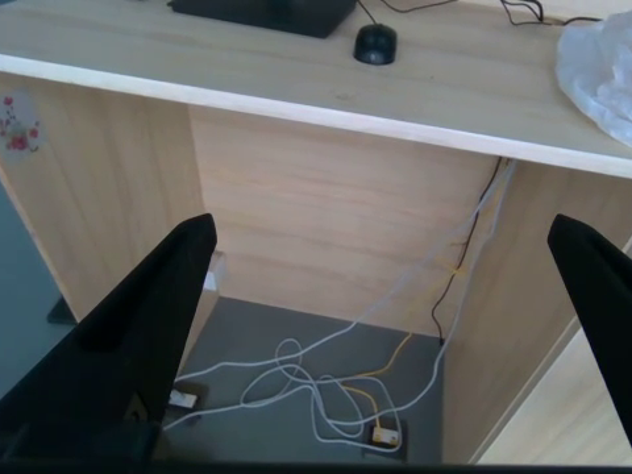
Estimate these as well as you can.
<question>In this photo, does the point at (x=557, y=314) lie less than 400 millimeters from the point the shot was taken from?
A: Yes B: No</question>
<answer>B</answer>
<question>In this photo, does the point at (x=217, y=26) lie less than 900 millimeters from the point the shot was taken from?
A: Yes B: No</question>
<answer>A</answer>
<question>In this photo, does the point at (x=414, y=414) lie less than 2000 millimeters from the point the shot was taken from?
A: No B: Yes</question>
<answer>B</answer>
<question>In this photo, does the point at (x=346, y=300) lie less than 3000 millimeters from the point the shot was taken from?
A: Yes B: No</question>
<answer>A</answer>
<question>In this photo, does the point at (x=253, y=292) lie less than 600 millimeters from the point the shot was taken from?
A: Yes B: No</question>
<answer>B</answer>
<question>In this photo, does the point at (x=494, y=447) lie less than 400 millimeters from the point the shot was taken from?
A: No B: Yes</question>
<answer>A</answer>
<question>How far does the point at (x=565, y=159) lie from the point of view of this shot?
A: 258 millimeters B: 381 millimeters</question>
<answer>B</answer>
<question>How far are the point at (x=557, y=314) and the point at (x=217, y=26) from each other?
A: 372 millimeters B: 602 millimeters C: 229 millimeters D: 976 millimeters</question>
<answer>B</answer>
